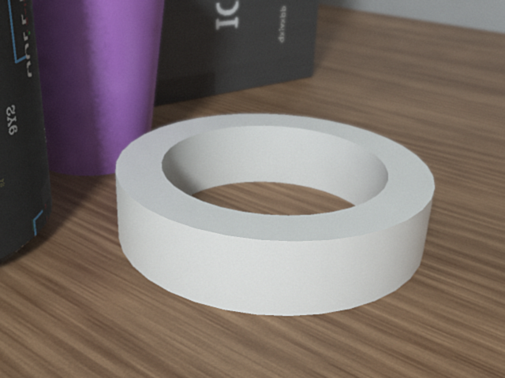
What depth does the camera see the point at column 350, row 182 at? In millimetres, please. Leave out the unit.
246

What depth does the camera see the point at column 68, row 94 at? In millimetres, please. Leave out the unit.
242

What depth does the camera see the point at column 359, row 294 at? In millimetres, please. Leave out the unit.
185

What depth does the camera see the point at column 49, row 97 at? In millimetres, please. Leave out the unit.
245

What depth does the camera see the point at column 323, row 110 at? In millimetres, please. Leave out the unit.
351

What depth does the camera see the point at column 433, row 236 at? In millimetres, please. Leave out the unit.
227

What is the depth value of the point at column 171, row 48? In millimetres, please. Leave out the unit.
337

